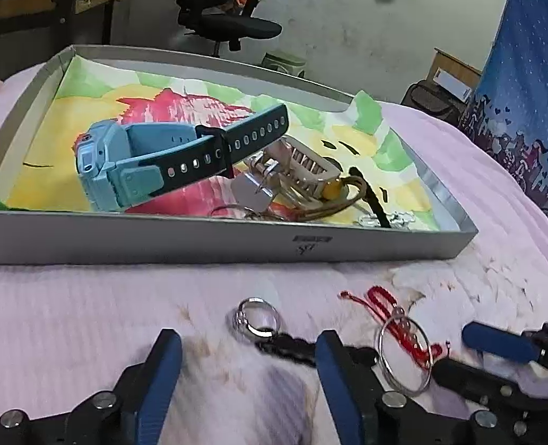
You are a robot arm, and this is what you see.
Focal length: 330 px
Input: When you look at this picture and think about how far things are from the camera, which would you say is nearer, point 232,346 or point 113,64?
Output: point 232,346
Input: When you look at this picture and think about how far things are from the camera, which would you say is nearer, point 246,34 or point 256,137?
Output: point 256,137
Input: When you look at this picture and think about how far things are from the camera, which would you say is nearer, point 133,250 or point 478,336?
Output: point 133,250
